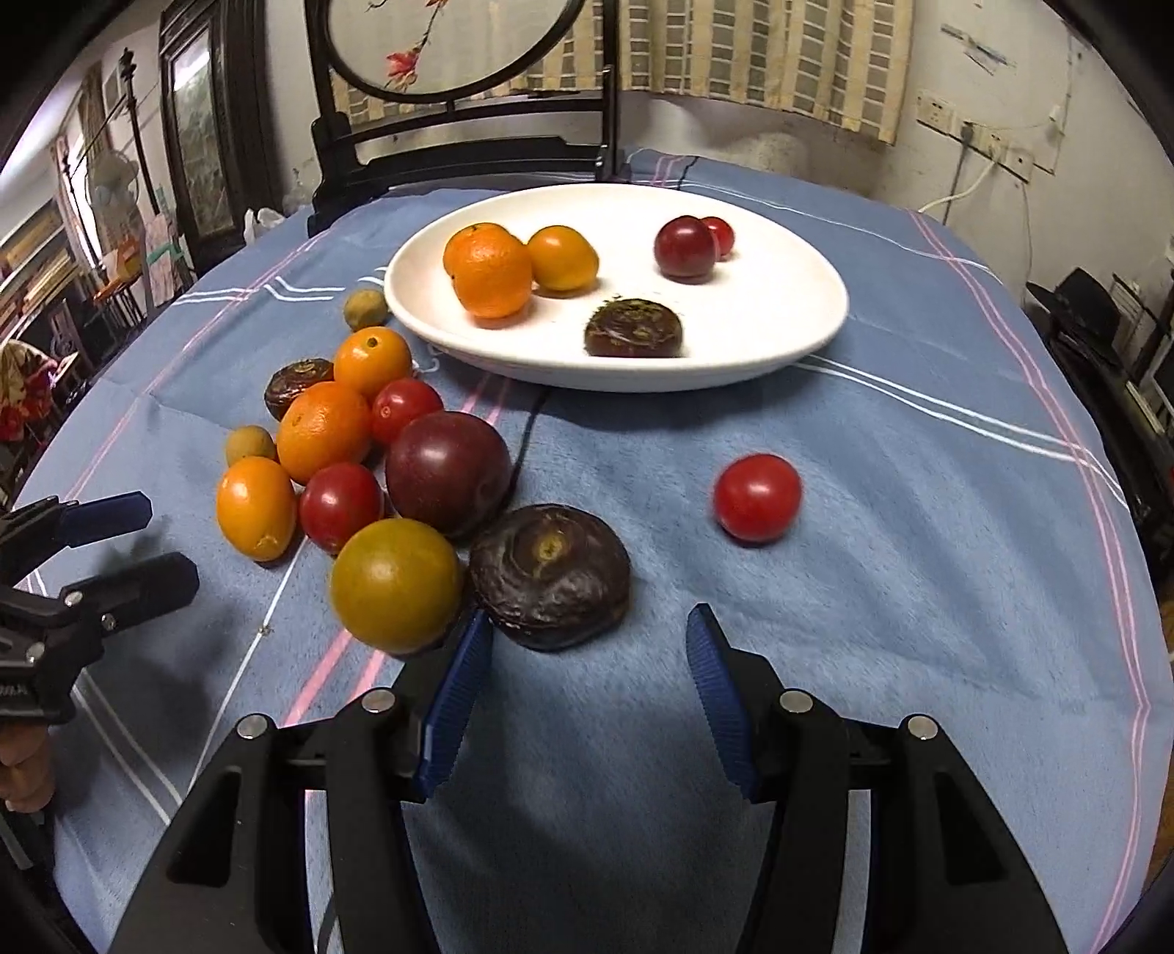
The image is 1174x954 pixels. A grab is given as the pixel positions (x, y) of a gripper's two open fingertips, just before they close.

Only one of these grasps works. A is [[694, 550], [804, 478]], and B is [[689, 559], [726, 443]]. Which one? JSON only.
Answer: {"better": "A", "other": "slips"}

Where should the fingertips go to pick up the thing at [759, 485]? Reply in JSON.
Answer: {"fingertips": [[683, 478], [819, 542]]}

